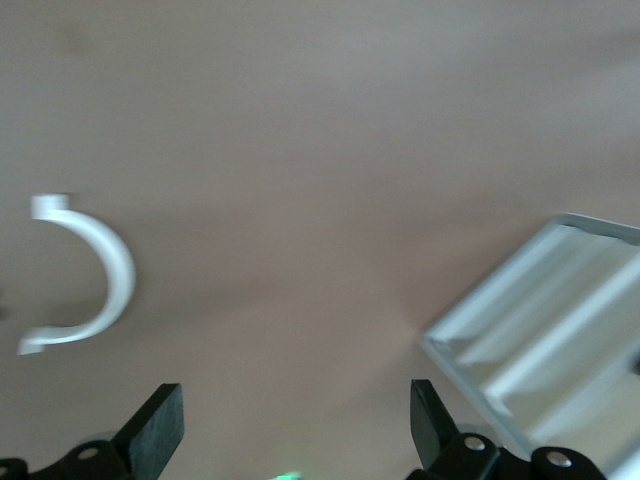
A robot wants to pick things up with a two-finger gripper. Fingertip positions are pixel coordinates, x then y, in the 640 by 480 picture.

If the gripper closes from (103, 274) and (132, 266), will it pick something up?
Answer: Yes

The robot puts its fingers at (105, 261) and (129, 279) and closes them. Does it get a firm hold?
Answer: No

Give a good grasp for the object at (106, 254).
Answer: [[104, 285], [133, 288]]

